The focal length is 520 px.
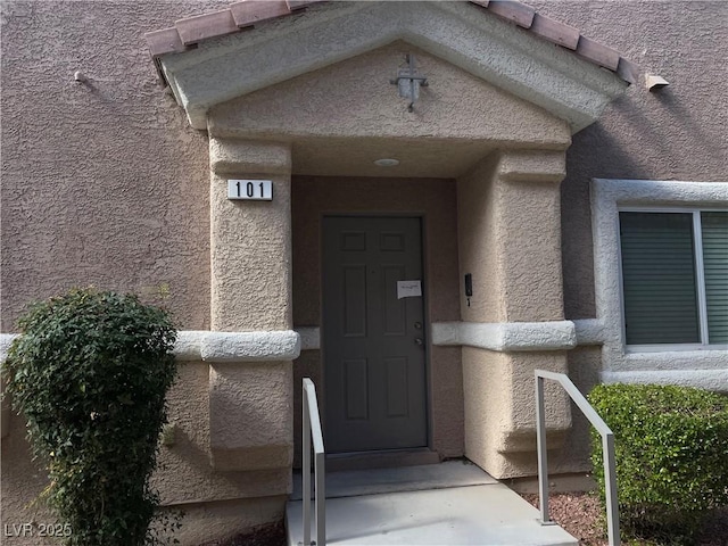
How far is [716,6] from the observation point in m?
5.10

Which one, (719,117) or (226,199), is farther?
(719,117)

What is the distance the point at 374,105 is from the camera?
3.85 m

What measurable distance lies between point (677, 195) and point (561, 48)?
187 centimetres

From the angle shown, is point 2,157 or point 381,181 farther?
point 381,181

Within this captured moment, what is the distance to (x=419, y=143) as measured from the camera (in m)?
3.98

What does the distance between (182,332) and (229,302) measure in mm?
478

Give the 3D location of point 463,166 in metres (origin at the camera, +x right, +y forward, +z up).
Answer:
(0.87, 4.58, 0.93)

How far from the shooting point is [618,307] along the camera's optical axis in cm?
456

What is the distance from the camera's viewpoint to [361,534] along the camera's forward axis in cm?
339

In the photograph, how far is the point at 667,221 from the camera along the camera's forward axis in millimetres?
4848

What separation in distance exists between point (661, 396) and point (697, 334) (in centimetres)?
150

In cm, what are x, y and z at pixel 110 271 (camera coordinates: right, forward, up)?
(-188, 390, 1)

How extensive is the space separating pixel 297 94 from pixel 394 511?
304 cm

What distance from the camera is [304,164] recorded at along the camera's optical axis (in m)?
4.39

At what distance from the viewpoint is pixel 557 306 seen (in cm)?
418

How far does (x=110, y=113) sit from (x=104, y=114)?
5 cm

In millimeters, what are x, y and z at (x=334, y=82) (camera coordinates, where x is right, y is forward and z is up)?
(-211, 3820, 1388)

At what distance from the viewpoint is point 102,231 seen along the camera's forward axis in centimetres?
391

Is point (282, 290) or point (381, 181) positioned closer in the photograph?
point (282, 290)

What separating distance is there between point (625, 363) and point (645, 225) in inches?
50.8
